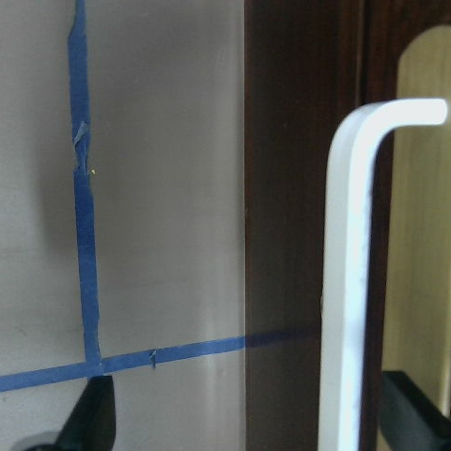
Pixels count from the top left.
Question: In the wrist camera image, what side-to-side and up-down translation aligns the tool tip with the pale yellowish wood inset seen at (438, 188)?
Answer: Right by 5.5 cm, up by 7.2 cm

Question: Find the offset of the white handle seen at (349, 282) from the fingertip point, expressed in the gripper frame.
Answer: Right by 2.9 cm, up by 4.4 cm, back by 2.5 cm

